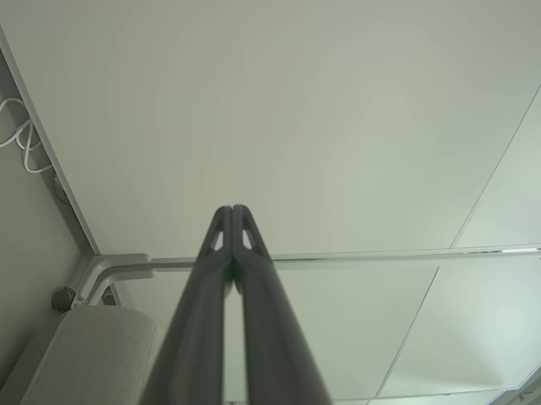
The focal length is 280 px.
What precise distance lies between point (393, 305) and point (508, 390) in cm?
124.6

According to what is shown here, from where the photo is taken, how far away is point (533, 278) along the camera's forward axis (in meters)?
1.07

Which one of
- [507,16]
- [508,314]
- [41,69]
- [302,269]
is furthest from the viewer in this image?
[508,314]

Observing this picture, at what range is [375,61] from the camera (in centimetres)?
60.9

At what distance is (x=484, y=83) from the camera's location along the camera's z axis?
26.01 inches

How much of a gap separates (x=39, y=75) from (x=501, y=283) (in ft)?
5.10

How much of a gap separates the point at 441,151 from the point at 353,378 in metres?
1.27

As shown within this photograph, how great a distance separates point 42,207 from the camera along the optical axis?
0.70m

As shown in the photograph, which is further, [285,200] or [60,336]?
[285,200]

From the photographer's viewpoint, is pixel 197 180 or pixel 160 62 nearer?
pixel 160 62

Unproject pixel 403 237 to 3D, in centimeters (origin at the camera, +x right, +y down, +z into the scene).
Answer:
(42.9, 11.3, 94.1)

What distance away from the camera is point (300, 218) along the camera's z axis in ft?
2.81

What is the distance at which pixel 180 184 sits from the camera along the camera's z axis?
0.74m

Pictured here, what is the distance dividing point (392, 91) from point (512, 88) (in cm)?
28.6

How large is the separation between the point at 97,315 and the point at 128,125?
472 millimetres

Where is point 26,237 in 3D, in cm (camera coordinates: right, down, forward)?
(-62.6, 9.1, 63.8)

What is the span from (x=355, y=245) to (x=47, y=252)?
939mm

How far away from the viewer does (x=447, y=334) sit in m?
1.27

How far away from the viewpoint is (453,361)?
4.703 feet

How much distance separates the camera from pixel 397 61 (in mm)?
614

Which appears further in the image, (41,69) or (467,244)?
(467,244)

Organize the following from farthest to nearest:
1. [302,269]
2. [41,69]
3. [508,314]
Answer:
1. [508,314]
2. [302,269]
3. [41,69]

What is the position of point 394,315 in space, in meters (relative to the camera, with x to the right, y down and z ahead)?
(0.488, 0.450, 1.152)
